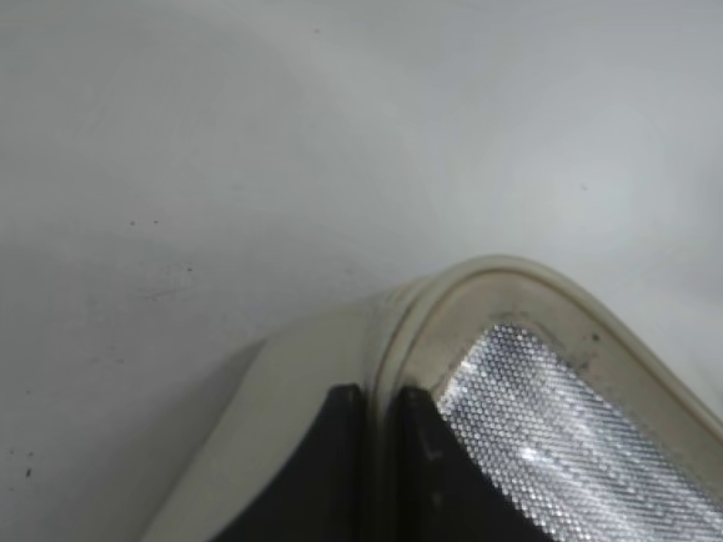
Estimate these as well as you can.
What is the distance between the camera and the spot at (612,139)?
13.9 inches

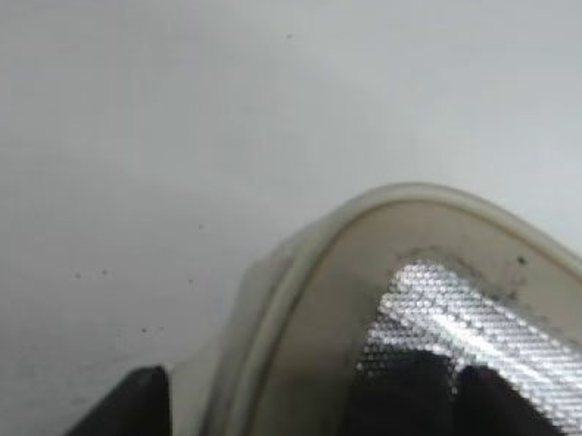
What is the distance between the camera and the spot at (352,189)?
11.2 inches

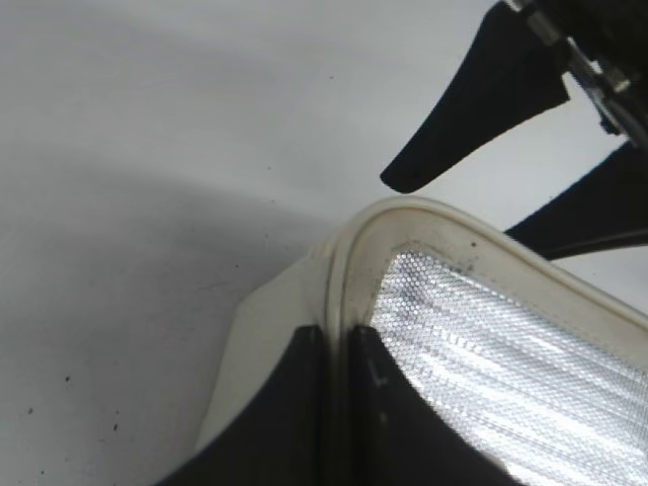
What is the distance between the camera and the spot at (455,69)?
13.7 inches

